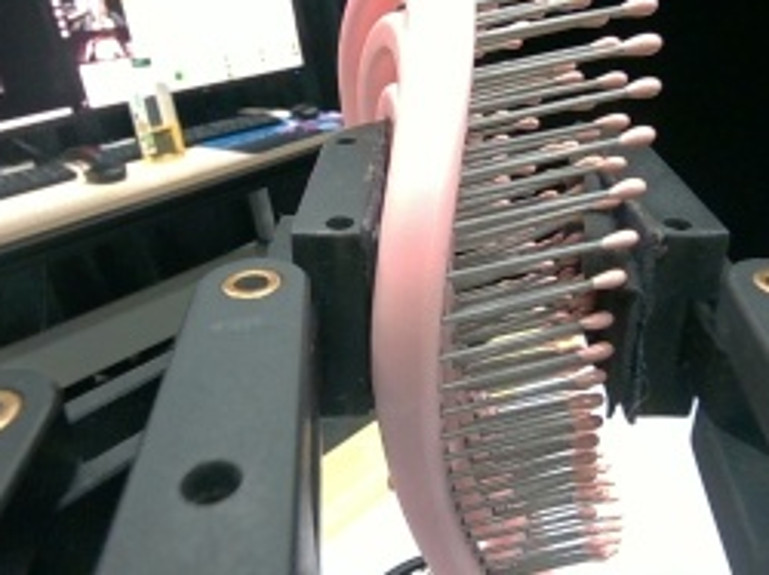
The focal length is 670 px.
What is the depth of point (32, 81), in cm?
139.4
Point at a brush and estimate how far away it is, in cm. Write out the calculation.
Position in the image: (493, 352)
Edge pixels: (375, 261), (636, 235)
Size in pixels = sqrt((636 - 375)^2 + (261 - 235)^2) = 262 px
Physical size: about 3.5 cm
Depth = focal length * physical size / size in pixels = 670 * 3.5 / 262 = 9.0 cm
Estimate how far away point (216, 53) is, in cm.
166.0
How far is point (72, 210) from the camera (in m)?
1.084
